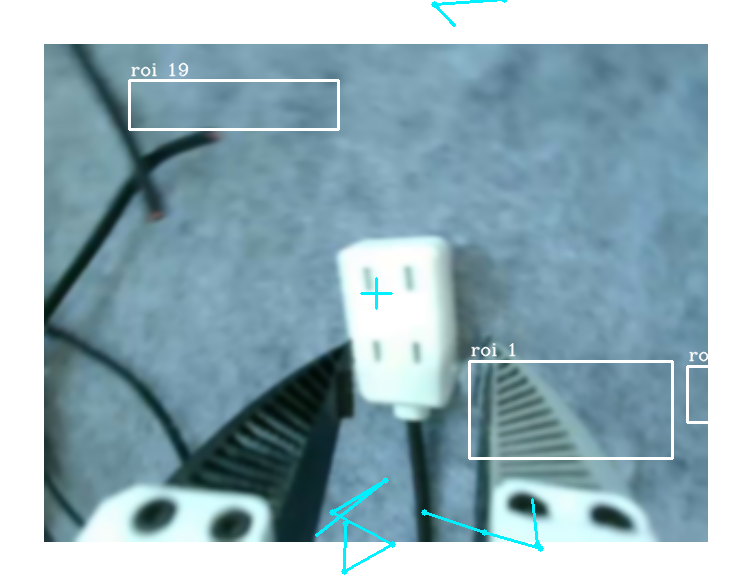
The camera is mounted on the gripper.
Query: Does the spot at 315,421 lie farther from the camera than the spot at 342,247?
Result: No.
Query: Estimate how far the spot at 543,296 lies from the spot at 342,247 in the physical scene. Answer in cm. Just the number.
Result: 6.3
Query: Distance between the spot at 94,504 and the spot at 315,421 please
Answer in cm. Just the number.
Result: 19.0
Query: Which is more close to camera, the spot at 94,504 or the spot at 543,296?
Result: spot at 543,296
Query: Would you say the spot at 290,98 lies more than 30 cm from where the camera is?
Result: No.
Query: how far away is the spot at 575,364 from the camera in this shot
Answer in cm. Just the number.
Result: 13.5
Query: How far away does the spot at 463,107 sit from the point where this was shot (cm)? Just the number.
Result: 12.9
